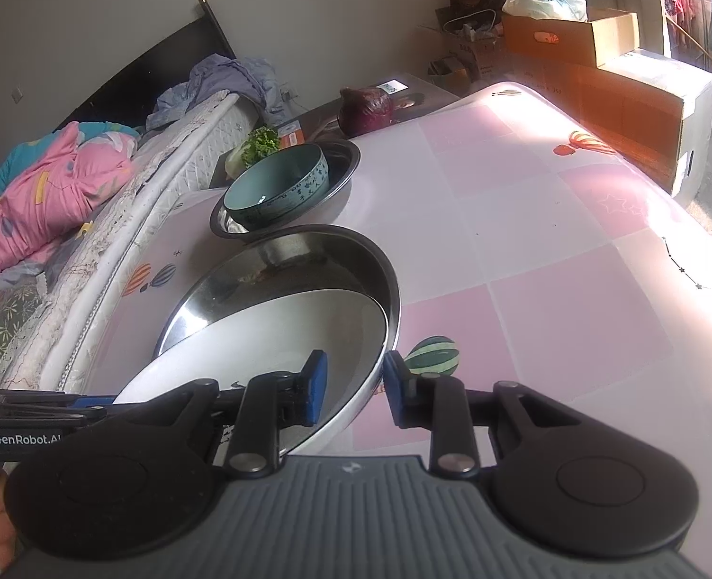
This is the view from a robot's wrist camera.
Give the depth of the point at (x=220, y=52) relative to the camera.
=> Approx. 139.2 cm.
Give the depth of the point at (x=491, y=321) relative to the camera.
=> Approx. 21.2 cm.
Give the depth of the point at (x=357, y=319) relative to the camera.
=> Approx. 17.1 cm.
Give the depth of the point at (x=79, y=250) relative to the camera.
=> Approx. 50.1 cm.
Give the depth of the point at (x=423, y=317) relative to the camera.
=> Approx. 23.4 cm.
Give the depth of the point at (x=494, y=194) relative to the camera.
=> Approx. 28.9 cm.
